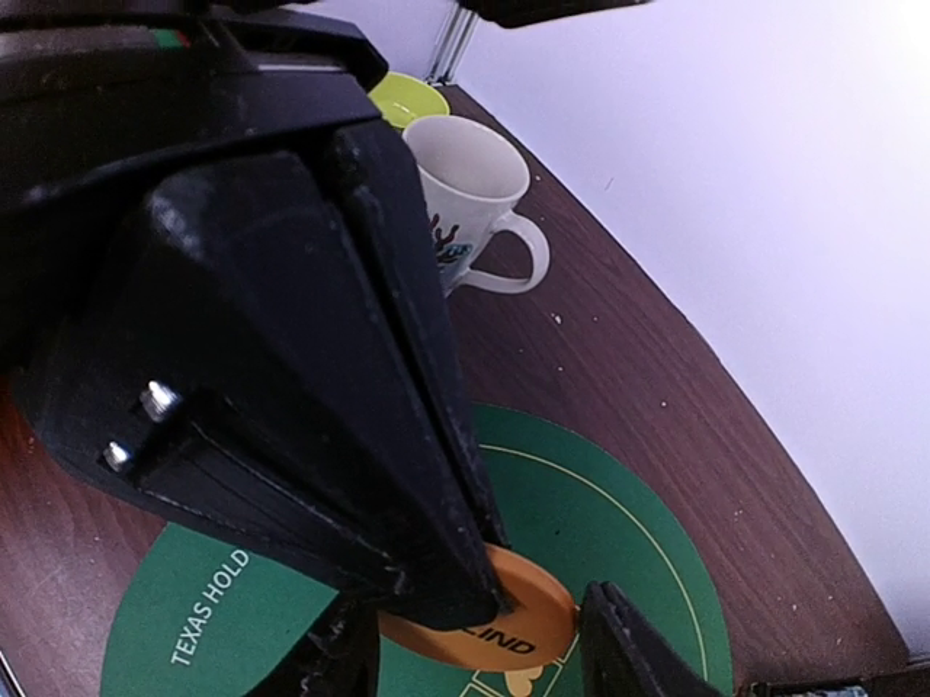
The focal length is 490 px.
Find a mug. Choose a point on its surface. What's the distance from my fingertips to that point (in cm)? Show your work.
Where the fingertips would meet: pixel (479, 609), depth ≈ 9.2 cm
Mug: pixel (472, 173), depth ≈ 37.0 cm
Forward = object depth − fingertip depth = 37.0 − 9.2 = 27.8 cm
Right of the fingertips ≈ 0.0 cm
Down from the fingertips ≈ -18.8 cm
Straight-line distance = √(forward² + right² + down²) = √(27.8² + 0.0² + (-18.8)²) = 33.6 cm
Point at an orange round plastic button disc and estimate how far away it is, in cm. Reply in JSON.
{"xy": [528, 638], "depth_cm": 8.7}
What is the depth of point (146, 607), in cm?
22.0
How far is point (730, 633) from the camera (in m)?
0.358
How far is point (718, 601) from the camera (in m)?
0.370
